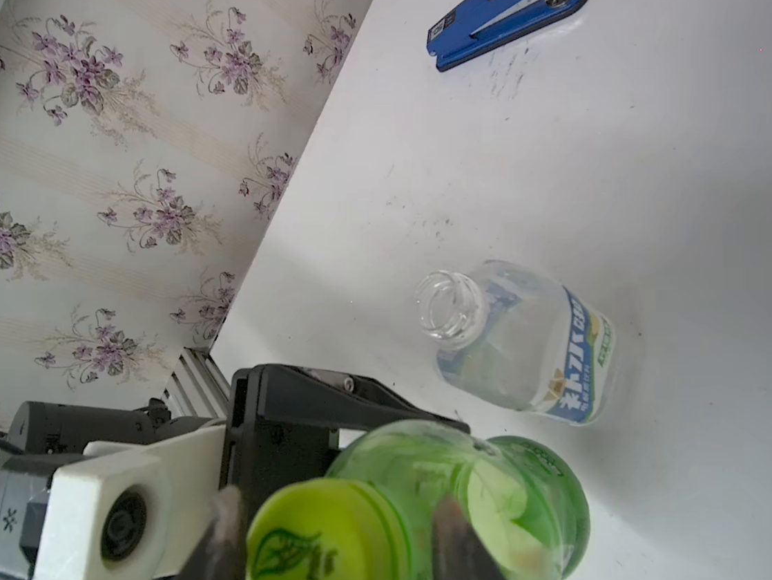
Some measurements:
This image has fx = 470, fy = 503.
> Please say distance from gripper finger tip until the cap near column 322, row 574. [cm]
about 0.8 cm
